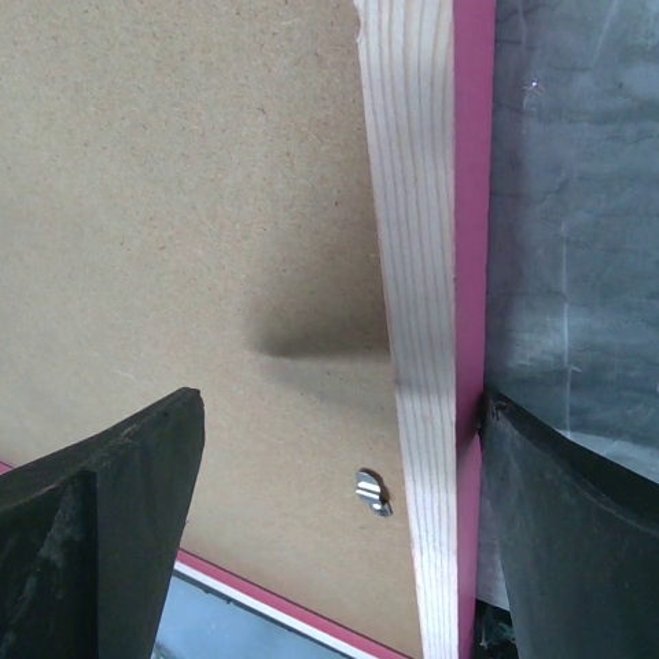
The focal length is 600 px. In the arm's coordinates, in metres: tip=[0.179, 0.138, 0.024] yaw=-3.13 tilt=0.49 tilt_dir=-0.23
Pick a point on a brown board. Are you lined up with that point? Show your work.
Brown board: pixel (70, 181)
Where the gripper would land: (349, 386)
Gap right in the image: about -0.077 m
Gap up in the image: about 0.041 m
Image right, in the arm's axes = (cos(yaw), sin(yaw)) = (cos(-3.13), sin(-3.13)) = (-1.000, -0.012)
Image up, in the arm's axes = (-sin(yaw), cos(yaw)) = (0.012, -1.000)
Move = gap right * image right + gap up * image up = -0.077 * (-1.000, -0.012) + 0.041 * (0.012, -1.000) = (0.077, -0.040) m
Target = tip + move = (0.179, 0.138) + (0.077, -0.040) = (0.256, 0.098) m
Distance to move = sqrt(0.077^2 + (-0.040)^2) = 0.087 m
Lined up (within 0.02 m)? 0.087 >= 0.02, so no
